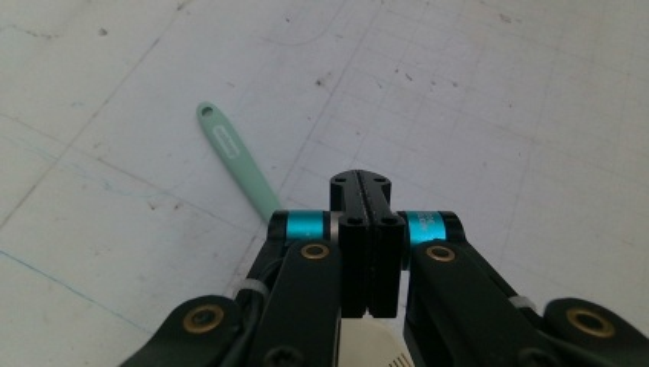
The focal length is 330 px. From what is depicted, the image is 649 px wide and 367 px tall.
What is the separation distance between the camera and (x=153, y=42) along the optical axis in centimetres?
22.5

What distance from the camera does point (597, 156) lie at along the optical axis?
7.88 inches

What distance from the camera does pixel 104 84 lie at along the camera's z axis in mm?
212

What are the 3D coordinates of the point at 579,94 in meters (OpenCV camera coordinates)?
(0.167, -0.059, 0.216)

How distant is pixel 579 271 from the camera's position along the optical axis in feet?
0.577

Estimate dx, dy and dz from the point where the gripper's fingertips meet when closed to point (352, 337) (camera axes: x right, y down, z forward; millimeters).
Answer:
(4, 68, 49)

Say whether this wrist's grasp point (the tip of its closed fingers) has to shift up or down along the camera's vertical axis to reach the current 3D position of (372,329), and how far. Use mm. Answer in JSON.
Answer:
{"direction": "down", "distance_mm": 65}

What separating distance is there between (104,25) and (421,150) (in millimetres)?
232

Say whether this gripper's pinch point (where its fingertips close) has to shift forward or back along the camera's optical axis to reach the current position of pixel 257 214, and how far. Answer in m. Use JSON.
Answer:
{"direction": "forward", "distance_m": 0.070}

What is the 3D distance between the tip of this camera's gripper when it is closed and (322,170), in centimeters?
8.3

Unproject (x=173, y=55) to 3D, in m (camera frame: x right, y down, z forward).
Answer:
(-0.101, -0.086, 0.221)

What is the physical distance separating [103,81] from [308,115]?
13.5cm

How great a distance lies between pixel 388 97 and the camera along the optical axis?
21.3 centimetres

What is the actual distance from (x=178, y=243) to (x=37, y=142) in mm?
111

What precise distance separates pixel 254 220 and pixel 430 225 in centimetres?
12.1

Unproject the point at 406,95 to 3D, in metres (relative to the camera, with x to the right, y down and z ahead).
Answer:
(0.052, -0.057, 0.213)

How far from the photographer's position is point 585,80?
22.0 cm

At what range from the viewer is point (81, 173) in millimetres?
190

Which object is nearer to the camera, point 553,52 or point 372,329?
point 372,329

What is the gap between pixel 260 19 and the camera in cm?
23.4

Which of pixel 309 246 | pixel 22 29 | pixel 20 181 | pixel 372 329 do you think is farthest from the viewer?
pixel 22 29

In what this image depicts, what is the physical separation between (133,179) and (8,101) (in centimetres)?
10.2

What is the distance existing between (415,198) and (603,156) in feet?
0.397

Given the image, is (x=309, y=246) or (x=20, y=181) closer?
(x=309, y=246)

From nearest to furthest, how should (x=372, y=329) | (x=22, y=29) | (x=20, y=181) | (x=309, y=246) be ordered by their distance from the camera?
1. (x=309, y=246)
2. (x=372, y=329)
3. (x=20, y=181)
4. (x=22, y=29)

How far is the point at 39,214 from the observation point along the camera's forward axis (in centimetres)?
18.1

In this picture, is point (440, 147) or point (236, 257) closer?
point (236, 257)
